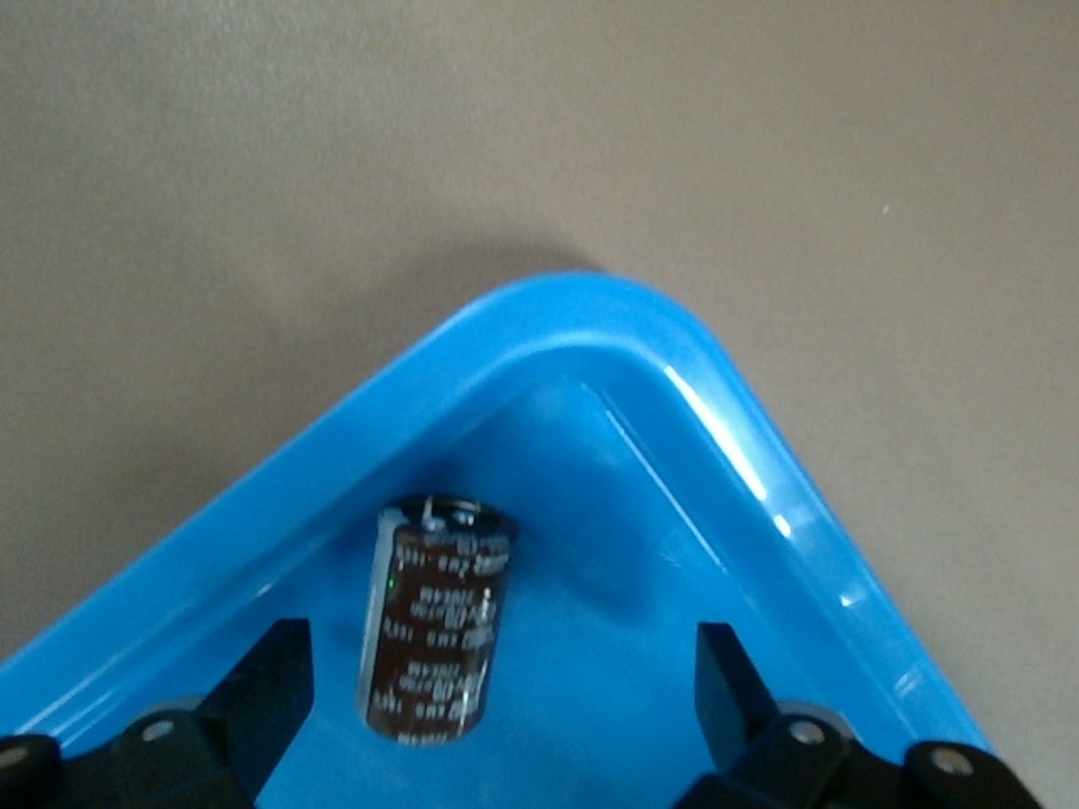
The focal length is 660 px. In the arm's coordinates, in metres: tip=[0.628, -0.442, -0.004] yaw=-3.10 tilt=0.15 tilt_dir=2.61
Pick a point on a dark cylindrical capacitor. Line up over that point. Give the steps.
Dark cylindrical capacitor: at (444, 548)
Going straight down, the gripper lands at: (503, 658)
Gap right in the picture ≈ -0.012 m
Gap up in the picture ≈ 0.042 m
Picture right, in the arm's axes = (cos(yaw), sin(yaw)) = (cos(-3.10), sin(-3.10)) = (-0.999, -0.042)
Picture up, in the arm's axes = (-sin(yaw), cos(yaw)) = (0.042, -0.999)
Move = gap right × picture right + gap up × picture up = -0.012 × (-0.999, -0.042) + 0.042 × (0.042, -0.999) = (0.014, -0.041) m
Target = tip + move = (0.628, -0.442) + (0.014, -0.041) = (0.642, -0.483) m
Length of the move = √(0.014² + (-0.041)²) = 0.043 m
Lined up to begin with (within 0.02 m)? 0.043 ≥ 0.02, so no
